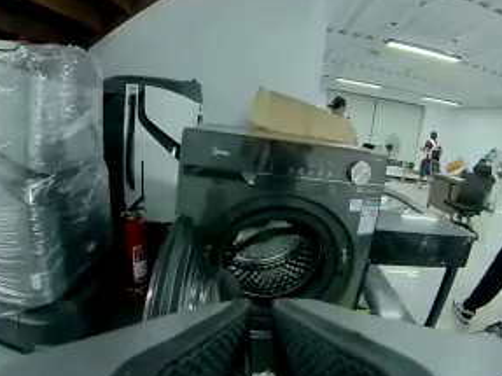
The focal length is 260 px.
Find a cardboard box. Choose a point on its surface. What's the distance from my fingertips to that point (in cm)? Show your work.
Where the fingertips would meet: at (280, 293), depth ≈ 11.0 cm
Cardboard box: at (303, 116), depth ≈ 132.6 cm
Ahead = object depth − fingertip depth = 132.6 − 11.0 = 121.6 cm
Right of the fingertips ≈ 20.3 cm
Down from the fingertips ≈ -34.0 cm
Distance = √(ahead² + right² + down²) = √(121.6² + 20.3² + (-34.0)²) = 127.9 cm
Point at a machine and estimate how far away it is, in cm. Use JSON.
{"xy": [278, 198], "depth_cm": 69.0}
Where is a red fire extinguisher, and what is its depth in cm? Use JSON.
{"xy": [133, 242], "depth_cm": 104.4}
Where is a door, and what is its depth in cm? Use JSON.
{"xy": [170, 271], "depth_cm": 32.2}
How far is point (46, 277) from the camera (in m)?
0.671
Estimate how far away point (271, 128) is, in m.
1.245
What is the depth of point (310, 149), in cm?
67.6
